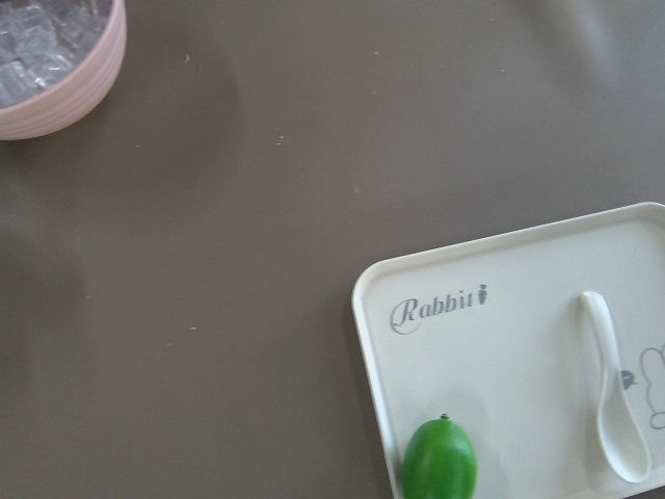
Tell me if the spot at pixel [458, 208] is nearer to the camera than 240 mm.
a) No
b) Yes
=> a) No
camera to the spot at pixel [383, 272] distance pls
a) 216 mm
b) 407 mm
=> b) 407 mm
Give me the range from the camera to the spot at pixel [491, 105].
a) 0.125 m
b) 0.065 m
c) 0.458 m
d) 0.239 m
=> c) 0.458 m
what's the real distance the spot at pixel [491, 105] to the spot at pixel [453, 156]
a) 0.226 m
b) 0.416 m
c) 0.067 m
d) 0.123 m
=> c) 0.067 m
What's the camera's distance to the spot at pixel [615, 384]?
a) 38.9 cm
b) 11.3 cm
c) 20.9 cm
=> a) 38.9 cm
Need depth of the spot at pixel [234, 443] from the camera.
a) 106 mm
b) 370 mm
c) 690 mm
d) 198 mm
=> b) 370 mm
